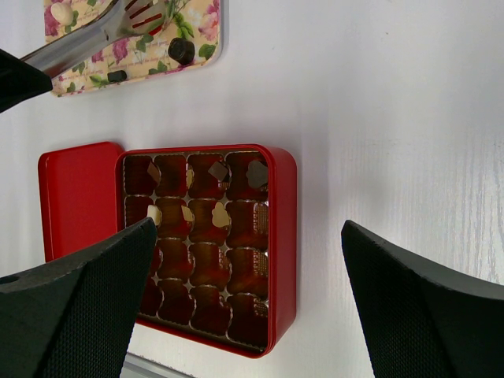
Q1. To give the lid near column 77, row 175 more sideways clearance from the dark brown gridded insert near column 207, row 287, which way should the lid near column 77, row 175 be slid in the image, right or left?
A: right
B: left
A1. B

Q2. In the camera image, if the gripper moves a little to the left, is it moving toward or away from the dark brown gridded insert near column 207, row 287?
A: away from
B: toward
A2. B

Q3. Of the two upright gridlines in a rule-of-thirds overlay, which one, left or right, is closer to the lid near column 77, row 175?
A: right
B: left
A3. B

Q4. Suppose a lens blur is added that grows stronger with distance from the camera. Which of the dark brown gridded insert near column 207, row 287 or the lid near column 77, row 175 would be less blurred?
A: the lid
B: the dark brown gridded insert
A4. B

